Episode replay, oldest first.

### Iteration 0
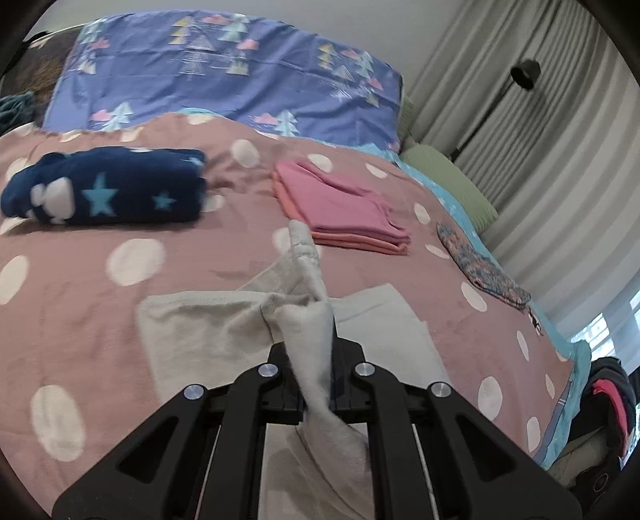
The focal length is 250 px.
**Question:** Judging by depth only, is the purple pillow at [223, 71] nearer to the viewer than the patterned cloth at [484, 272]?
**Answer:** No.

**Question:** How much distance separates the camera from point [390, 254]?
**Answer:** Approx. 38.5 cm.

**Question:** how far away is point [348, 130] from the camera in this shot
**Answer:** Approx. 89.2 cm.

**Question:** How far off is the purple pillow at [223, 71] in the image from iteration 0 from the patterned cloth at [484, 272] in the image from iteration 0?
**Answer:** Approx. 97.7 cm.


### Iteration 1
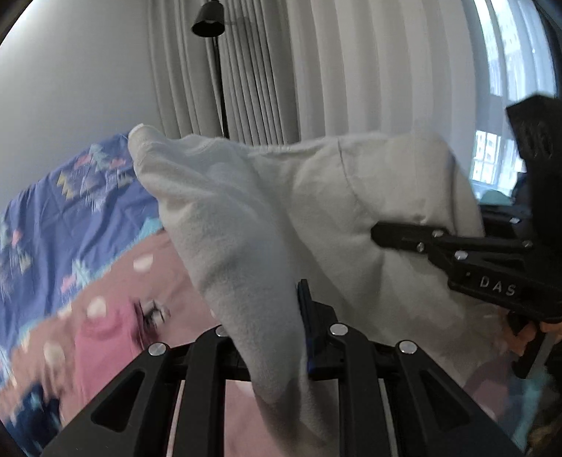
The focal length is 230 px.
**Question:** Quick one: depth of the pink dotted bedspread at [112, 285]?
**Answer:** Approx. 48.6 cm.

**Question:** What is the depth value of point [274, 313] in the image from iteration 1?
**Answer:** Approx. 8.8 cm.

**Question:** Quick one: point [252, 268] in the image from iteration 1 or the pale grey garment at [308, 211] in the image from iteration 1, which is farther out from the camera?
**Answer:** The pale grey garment at [308, 211] in the image from iteration 1.

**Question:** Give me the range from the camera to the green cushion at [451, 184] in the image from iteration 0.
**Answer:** Approx. 90.5 cm.

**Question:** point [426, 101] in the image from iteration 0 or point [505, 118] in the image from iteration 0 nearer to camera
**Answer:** Point [505, 118] in the image from iteration 0.

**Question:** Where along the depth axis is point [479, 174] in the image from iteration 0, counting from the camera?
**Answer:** Approx. 93.0 cm.

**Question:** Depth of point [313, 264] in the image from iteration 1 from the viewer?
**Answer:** Approx. 16.3 cm.

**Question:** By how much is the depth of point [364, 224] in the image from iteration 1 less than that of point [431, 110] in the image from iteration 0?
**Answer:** 95.0 cm.

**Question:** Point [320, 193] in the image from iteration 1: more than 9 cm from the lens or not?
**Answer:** Yes.

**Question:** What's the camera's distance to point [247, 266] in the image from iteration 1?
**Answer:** Approx. 9.5 cm.

